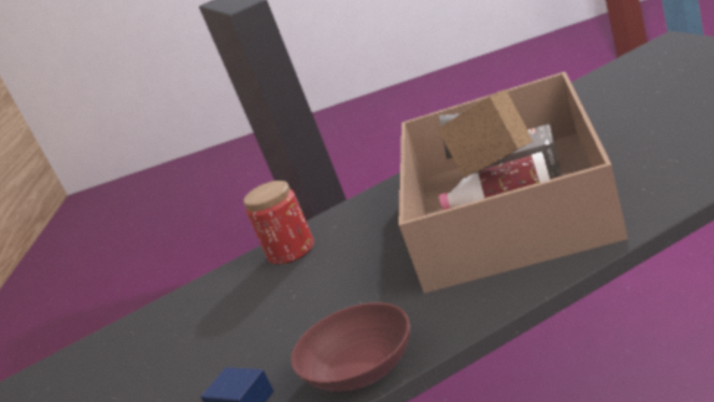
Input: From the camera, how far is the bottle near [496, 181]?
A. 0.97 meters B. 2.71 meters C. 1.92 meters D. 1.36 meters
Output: D. 1.36 meters
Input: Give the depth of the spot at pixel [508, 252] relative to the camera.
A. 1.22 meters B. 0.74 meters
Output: A. 1.22 meters
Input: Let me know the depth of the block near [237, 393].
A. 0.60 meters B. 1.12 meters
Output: B. 1.12 meters
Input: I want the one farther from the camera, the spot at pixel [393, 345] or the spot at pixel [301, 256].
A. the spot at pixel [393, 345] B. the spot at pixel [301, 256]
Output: B. the spot at pixel [301, 256]
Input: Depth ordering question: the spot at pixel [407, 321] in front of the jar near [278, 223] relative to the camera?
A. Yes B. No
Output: A. Yes
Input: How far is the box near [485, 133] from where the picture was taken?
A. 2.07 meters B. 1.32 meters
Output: B. 1.32 meters
